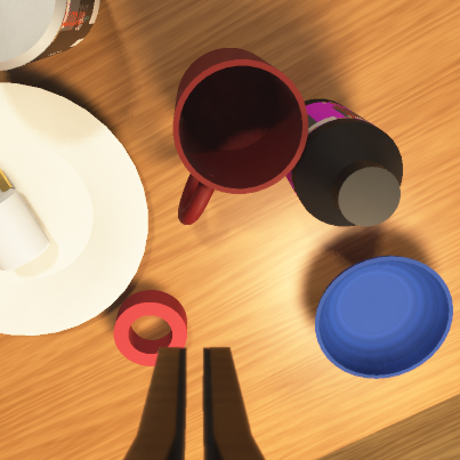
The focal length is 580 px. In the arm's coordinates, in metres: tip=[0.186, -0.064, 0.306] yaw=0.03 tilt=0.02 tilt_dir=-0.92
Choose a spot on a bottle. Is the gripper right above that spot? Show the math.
Bottle: pixel (346, 168)
Going straight down, the gripper lands at: (190, 120)
Error right in the picture ≈ 0.076 m
Error up in the picture ≈ -0.004 m
Picture right, in the arm's axes = (cos(yaw), sin(yaw)) = (cos(0.03), sin(0.03)) = (1.000, 0.030)
Picture up, in the arm's axes = (-sin(yaw), cos(yaw)) = (-0.030, 1.000)
Move = error right · picture right + error up · picture up = 0.076 · (1.000, 0.030) + (-0.004) · (-0.030, 1.000) = (0.076, -0.002) m
Goal = tip + move = (0.186, -0.064) + (0.076, -0.002) = (0.262, -0.066) m
Distance to move = √(0.076² + (-0.002)²) = 0.076 m
Lined up (within 0.02 m)? 0.076 ≥ 0.02, so no
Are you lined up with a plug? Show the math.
Plug: pixel (5, 224)
Going straight down, the gripper lands at: (190, 120)
Error right in the picture ≈ -0.118 m
Error up in the picture ≈ -0.061 m
Picture right, in the arm's axes = (cos(yaw), sin(yaw)) = (cos(0.03), sin(0.03)) = (1.000, 0.030)
Picture up, in the arm's axes = (-sin(yaw), cos(yaw)) = (-0.030, 1.000)
Move = error right · picture right + error up · picture up = -0.118 · (1.000, 0.030) + (-0.061) · (-0.030, 1.000) = (-0.116, -0.065) m
Goal = tip + move = (0.186, -0.064) + (-0.116, -0.065) = (0.070, -0.129) m
Distance to move = √((-0.116)² + (-0.065)²) = 0.133 m
Lined up (within 0.02 m)? 0.133 ≥ 0.02, so no
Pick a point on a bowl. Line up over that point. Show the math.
Bowl: pixel (384, 316)
Going straight down, the gripper lands at: (190, 120)
Error right in the picture ≈ 0.146 m
Error up in the picture ≈ -0.148 m
Picture right, in the arm's axes = (cos(yaw), sin(yaw)) = (cos(0.03), sin(0.03)) = (1.000, 0.030)
Picture up, in the arm's axes = (-sin(yaw), cos(yaw)) = (-0.030, 1.000)
Move = error right · picture right + error up · picture up = 0.146 · (1.000, 0.030) + (-0.148) · (-0.030, 1.000) = (0.150, -0.144) m
Goal = tip + move = (0.186, -0.064) + (0.150, -0.144) = (0.336, -0.208) m
Distance to move = √(0.150² + (-0.144)²) = 0.208 m
Lined up already (within 0.02 m)? 0.208 ≥ 0.02, so no
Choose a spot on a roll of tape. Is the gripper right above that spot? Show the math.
Roll of tape: pixel (145, 306)
Going straight down, the gripper lands at: (190, 120)
Error right in the picture ≈ -0.032 m
Error up in the picture ≈ -0.130 m
Picture right, in the arm's axes = (cos(yaw), sin(yaw)) = (cos(0.03), sin(0.03)) = (1.000, 0.030)
Picture up, in the arm's axes = (-sin(yaw), cos(yaw)) = (-0.030, 1.000)
Move = error right · picture right + error up · picture up = -0.032 · (1.000, 0.030) + (-0.130) · (-0.030, 1.000) = (-0.028, -0.131) m
Goal = tip + move = (0.186, -0.064) + (-0.028, -0.131) = (0.158, -0.195) m
Distance to move = √((-0.028)² + (-0.131)²) = 0.134 m
Lined up (within 0.02 m)? 0.134 ≥ 0.02, so no
